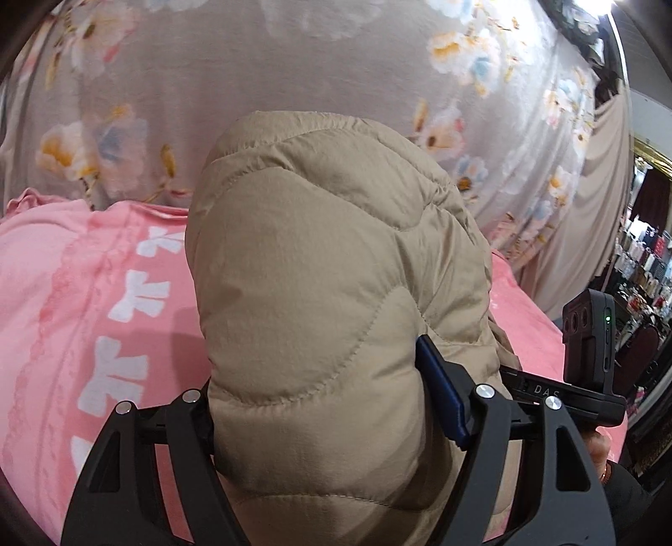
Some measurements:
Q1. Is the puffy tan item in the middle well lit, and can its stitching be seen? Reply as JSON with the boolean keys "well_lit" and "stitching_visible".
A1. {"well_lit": true, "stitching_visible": true}

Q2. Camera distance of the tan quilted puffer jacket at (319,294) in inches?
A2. The depth at the tan quilted puffer jacket at (319,294) is 3.0 in.

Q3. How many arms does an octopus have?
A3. An octopus has eight arms.

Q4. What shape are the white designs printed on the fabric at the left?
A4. Bow shapes

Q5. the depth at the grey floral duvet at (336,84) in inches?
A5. The grey floral duvet at (336,84) sits 15.2 in from the camera.

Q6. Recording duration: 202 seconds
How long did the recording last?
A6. The recording lasted 202 seconds.

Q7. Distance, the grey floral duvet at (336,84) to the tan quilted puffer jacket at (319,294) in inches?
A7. Going straight from the grey floral duvet at (336,84) to the tan quilted puffer jacket at (319,294) covers 18.6 in.

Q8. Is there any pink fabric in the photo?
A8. Yes, there is pink fabric in the photo.

